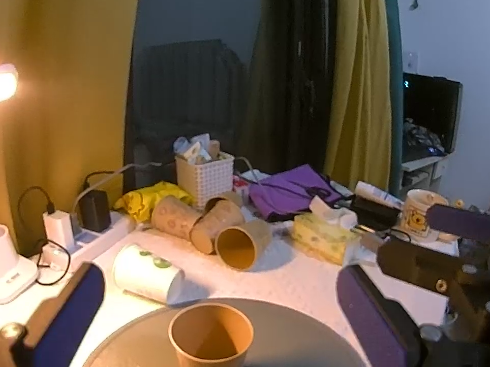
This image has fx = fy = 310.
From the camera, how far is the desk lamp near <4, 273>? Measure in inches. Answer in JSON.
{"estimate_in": 14.8}

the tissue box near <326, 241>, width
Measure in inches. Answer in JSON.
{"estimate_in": 2.4}

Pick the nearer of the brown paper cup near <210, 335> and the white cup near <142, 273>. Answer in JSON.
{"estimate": "brown paper cup"}

